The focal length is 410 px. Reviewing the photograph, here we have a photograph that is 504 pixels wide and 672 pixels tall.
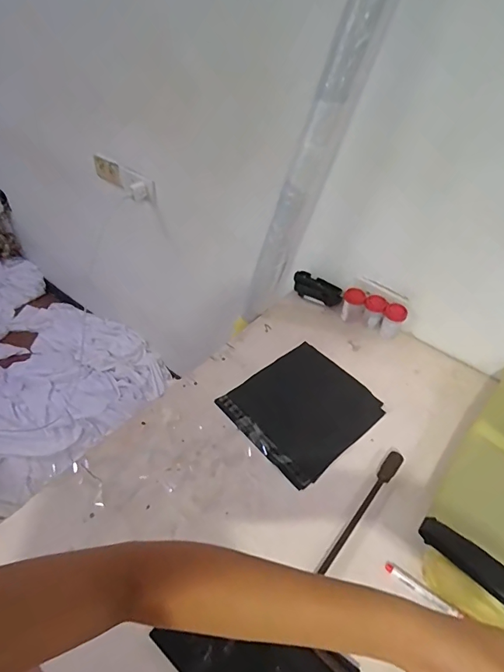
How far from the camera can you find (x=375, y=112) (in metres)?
0.702

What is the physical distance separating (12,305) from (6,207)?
46.7cm

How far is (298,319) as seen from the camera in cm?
91.0

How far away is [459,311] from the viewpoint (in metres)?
0.792

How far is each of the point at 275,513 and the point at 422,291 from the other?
0.522 metres

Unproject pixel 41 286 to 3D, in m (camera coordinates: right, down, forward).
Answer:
(-1.100, -0.261, 2.154)

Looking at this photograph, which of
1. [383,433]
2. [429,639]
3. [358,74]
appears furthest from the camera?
[383,433]

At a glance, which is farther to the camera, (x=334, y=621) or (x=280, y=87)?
(x=280, y=87)

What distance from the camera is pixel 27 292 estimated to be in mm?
2088

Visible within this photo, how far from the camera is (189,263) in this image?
170.7cm

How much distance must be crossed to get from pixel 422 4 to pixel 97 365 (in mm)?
1501

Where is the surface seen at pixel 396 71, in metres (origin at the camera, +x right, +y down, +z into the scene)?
(0.226, -0.414, 0.645)

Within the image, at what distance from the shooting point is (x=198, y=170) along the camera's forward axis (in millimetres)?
1156

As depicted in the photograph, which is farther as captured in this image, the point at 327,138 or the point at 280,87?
the point at 280,87

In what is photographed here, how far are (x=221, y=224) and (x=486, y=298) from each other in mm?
978

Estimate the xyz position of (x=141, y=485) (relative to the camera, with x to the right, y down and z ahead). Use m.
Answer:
(-0.164, 0.222, 0.612)

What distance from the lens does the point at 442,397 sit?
0.774 m

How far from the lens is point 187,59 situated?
0.748 m

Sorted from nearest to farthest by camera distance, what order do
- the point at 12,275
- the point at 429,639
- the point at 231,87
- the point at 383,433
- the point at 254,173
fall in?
the point at 429,639 → the point at 383,433 → the point at 231,87 → the point at 254,173 → the point at 12,275

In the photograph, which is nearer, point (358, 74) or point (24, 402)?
point (358, 74)

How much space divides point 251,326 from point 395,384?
1.031 feet

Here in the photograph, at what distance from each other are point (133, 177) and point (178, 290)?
754mm

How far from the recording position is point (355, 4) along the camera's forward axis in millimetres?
526
